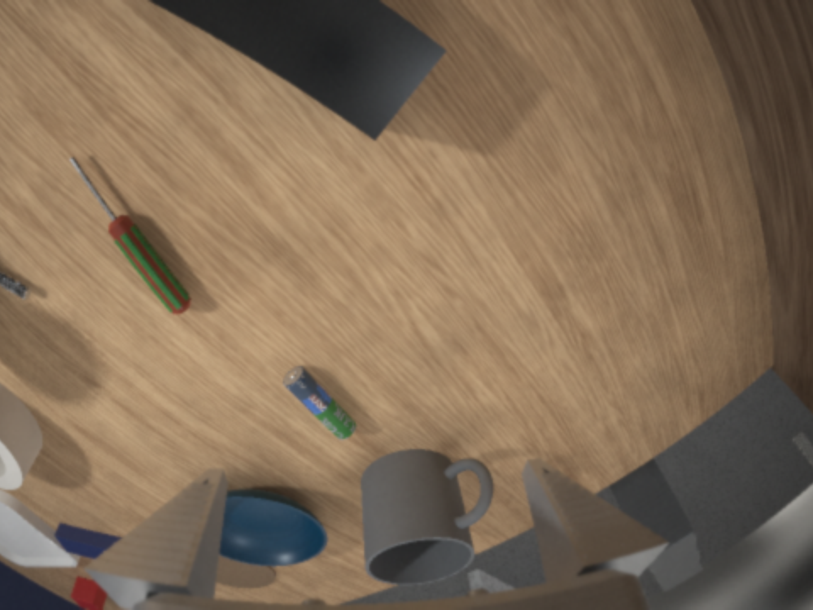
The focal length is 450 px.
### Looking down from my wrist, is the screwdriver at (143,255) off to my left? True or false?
true

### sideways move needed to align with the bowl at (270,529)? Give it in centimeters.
Probably 8.9 centimeters to the left.

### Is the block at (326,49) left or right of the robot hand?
Going by the photo, left.

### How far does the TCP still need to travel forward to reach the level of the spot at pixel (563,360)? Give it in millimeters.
160 millimeters or so.

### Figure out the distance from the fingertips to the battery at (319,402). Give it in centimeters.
The fingertips are 17.6 centimeters from the battery at (319,402).

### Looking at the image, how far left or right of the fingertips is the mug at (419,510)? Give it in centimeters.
4.3 centimeters to the right to line up with the mug at (419,510).

